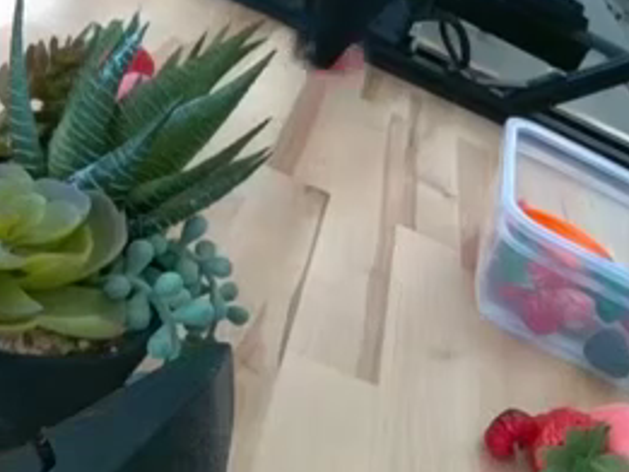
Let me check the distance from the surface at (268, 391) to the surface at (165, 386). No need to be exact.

Straight line: 22 centimetres.

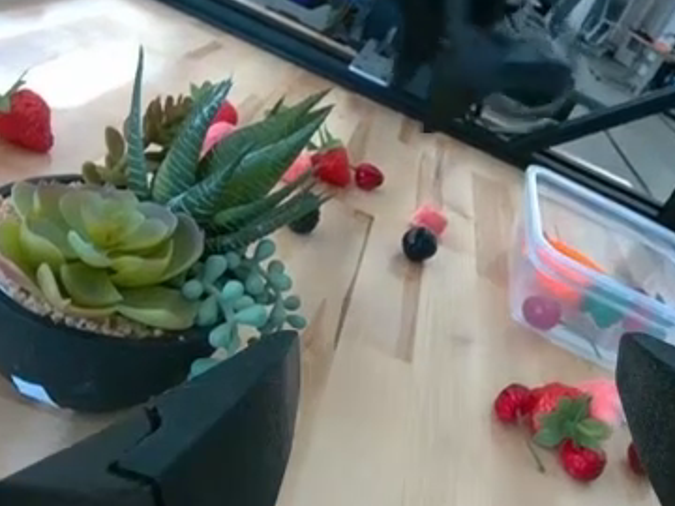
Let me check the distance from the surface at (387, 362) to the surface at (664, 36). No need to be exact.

Straight line: 325 centimetres.

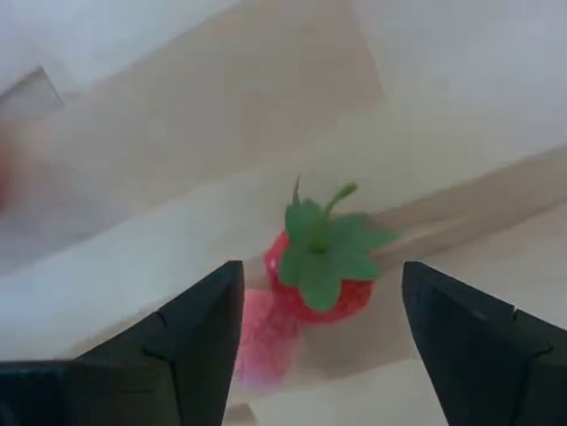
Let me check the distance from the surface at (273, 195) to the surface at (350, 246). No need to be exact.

Straight line: 3 centimetres.

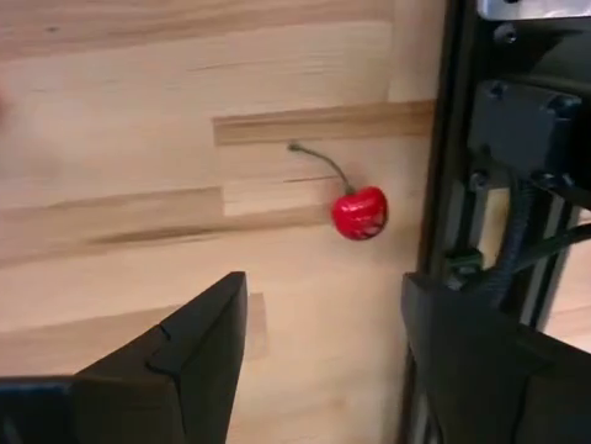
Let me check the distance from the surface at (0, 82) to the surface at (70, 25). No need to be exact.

Straight line: 3 centimetres.

